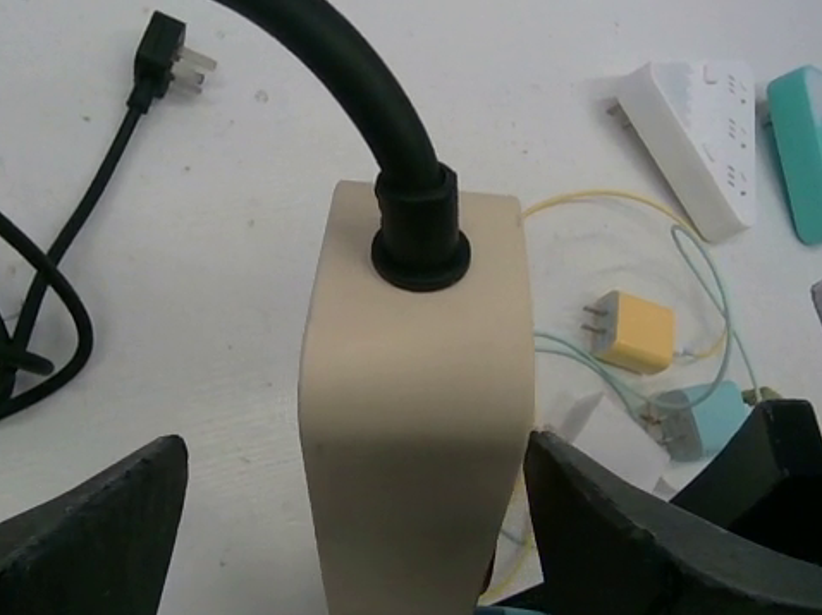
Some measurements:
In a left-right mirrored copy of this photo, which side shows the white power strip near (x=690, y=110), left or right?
Left
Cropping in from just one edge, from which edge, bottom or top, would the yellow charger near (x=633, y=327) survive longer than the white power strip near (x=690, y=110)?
Top
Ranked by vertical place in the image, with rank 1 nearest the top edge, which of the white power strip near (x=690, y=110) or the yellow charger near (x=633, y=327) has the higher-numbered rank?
The yellow charger
